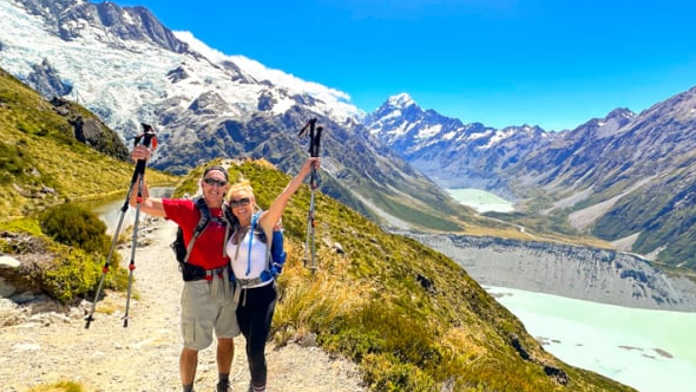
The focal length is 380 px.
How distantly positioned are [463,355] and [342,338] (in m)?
2.71

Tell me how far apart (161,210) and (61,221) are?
29.4 feet

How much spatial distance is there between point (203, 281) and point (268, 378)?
2843 mm

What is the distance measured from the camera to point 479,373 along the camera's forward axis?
7.48 m

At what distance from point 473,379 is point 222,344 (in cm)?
449

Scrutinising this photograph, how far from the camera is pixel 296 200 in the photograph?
3111 centimetres

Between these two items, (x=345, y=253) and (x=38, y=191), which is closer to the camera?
(x=345, y=253)

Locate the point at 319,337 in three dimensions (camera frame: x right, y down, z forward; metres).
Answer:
(-0.61, 3.06, 8.47)

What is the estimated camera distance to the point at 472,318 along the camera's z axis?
97.0ft

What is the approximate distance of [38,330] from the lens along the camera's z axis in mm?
8775

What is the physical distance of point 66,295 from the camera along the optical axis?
9.69 meters

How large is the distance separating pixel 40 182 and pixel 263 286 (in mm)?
36383

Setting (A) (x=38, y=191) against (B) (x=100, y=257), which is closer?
(B) (x=100, y=257)

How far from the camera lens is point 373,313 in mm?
9398

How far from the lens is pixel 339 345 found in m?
8.14

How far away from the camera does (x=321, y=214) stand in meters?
28.3

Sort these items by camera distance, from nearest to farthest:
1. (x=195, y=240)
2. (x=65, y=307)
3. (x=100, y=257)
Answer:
1. (x=195, y=240)
2. (x=65, y=307)
3. (x=100, y=257)

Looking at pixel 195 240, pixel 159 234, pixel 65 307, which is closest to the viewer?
pixel 195 240

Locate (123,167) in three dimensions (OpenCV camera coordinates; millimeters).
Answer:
(-32893, -4280, 58004)

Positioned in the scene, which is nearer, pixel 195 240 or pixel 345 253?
pixel 195 240

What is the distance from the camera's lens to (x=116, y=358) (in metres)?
8.42

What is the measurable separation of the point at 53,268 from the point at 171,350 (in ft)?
12.0

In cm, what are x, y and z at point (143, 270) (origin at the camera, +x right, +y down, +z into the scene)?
(-805, 295, 1565)
